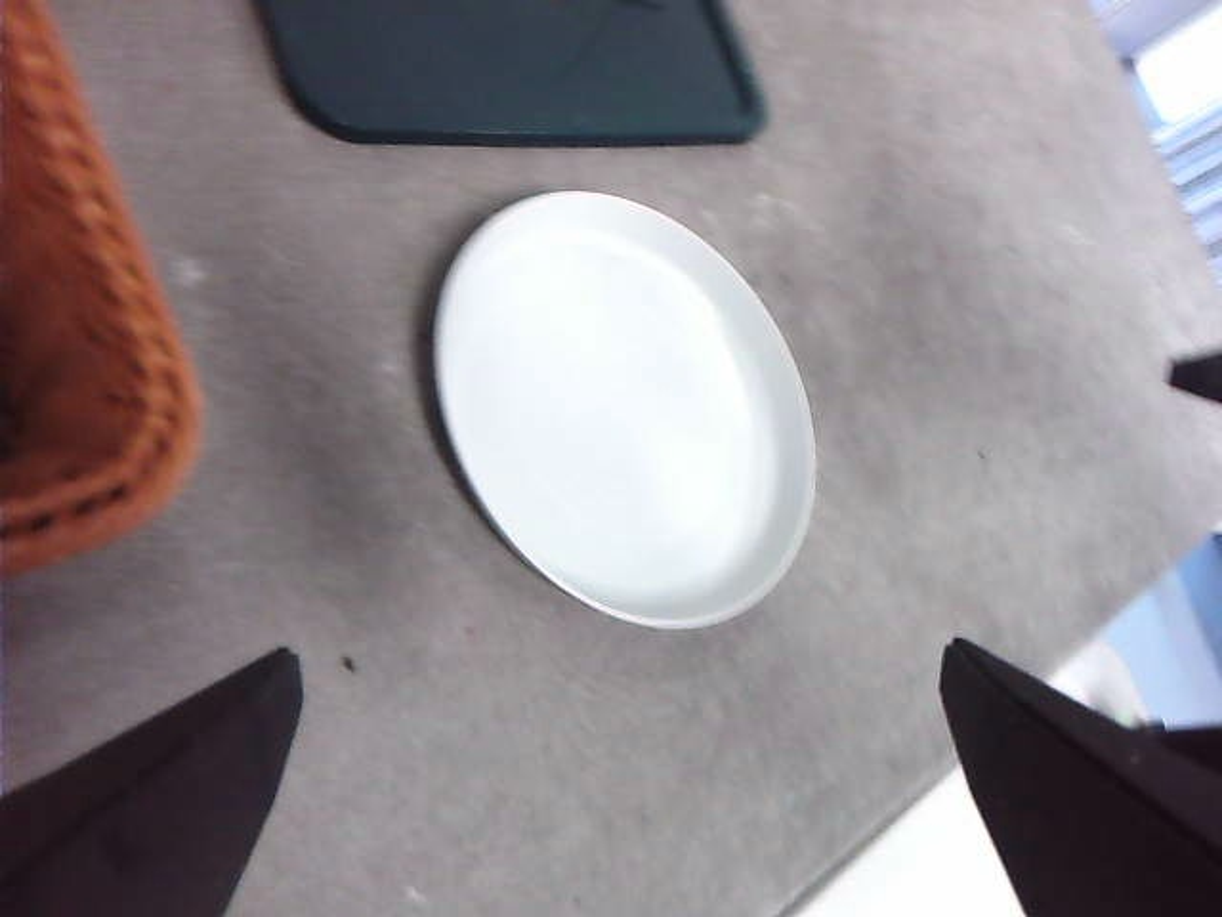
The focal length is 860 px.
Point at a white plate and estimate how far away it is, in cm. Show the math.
Location: (619, 402)
Edges: (493, 214), (753, 604)
Size in pixels = √((753 − 493)² + (604 − 214)²) = 469 px
True size ≈ 19.0 cm
Distance = focal length × true size / size in pixels = 860 × 19.0 / 469 = 34.8 cm
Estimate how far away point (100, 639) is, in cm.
24.2
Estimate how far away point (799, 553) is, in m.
0.410
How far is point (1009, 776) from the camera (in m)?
0.103
